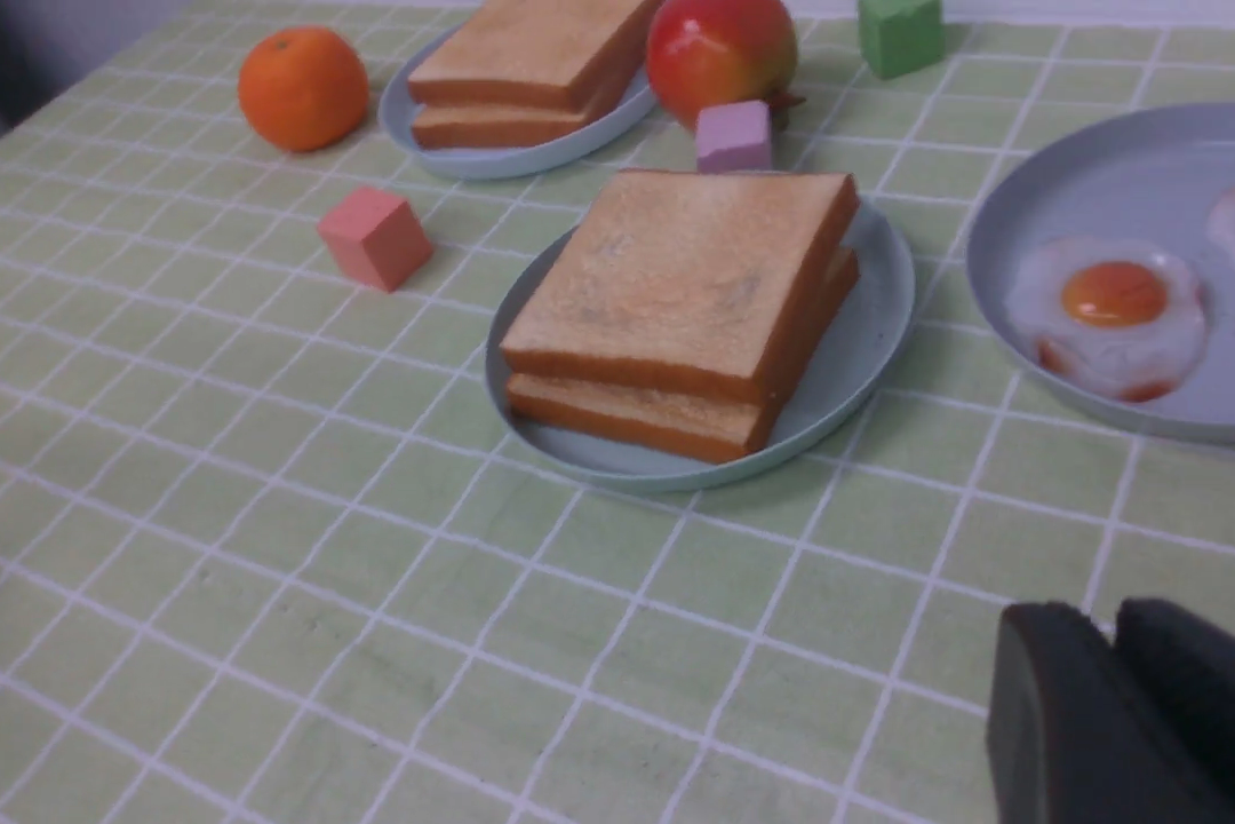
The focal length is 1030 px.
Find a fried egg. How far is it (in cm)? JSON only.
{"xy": [1104, 301], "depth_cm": 40.2}
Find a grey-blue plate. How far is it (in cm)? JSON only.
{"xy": [1129, 179], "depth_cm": 45.5}
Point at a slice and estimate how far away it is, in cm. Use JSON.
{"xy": [677, 290], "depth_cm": 41.5}
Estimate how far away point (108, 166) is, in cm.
71.5
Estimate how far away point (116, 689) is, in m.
0.41
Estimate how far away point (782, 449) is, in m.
0.38
